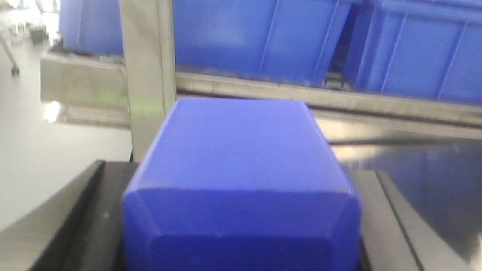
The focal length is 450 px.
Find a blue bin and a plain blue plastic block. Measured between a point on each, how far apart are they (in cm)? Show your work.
Blue bin: at (430, 50), depth ≈ 71.8 cm
Plain blue plastic block: at (242, 211), depth ≈ 7.6 cm
Offset in the image plane ≈ 33.3 cm
Depth offset = 71.8 - 7.6 = 64.2 cm
Straight-line distance = √(offset in the image plane² + depth offset²) = √(33.3² + 64.2²) = 72.3 cm
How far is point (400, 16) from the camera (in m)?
0.689
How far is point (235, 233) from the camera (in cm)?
7.5
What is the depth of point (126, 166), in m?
0.108
